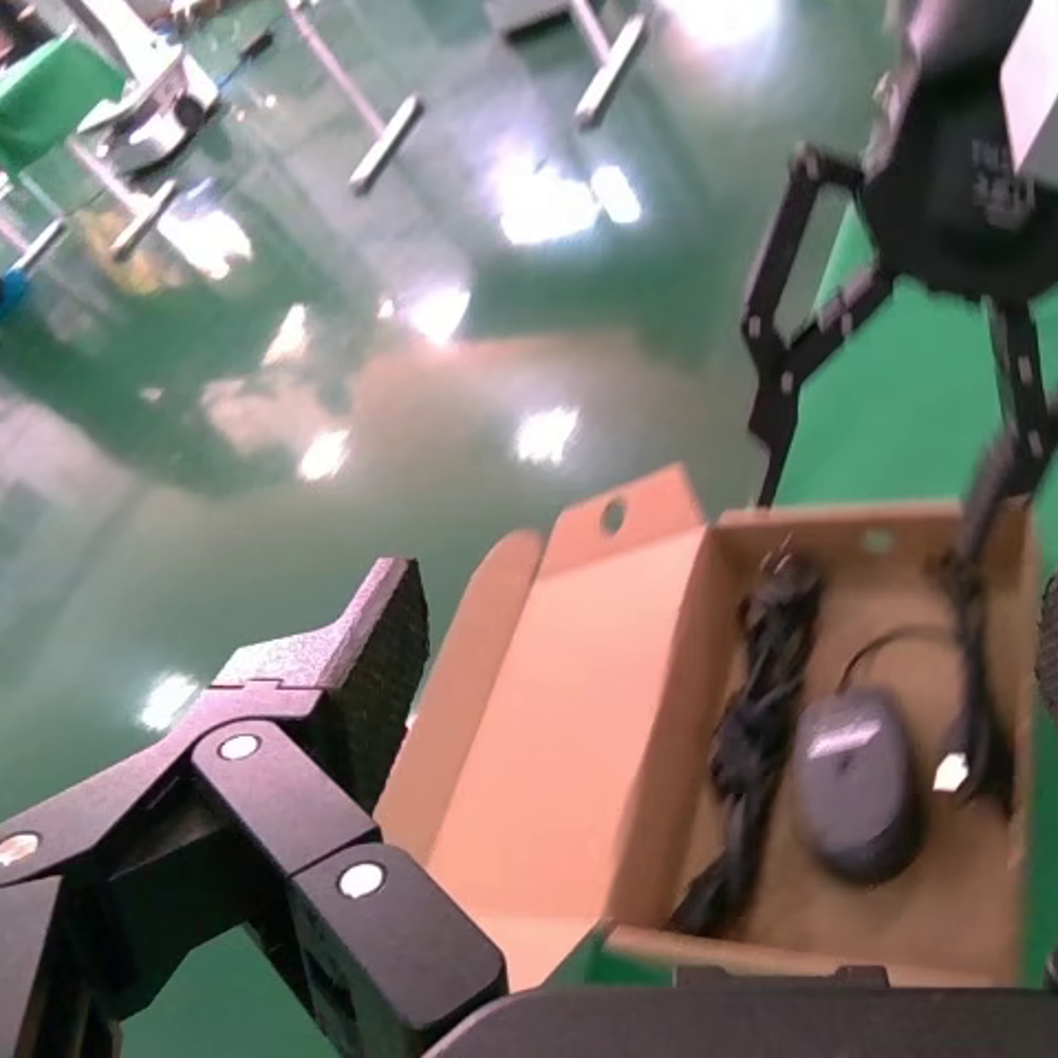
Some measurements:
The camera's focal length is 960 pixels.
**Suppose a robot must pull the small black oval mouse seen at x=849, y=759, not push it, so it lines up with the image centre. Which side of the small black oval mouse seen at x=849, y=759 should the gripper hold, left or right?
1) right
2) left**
2

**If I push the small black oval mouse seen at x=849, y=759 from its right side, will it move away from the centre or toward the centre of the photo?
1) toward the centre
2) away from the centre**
1

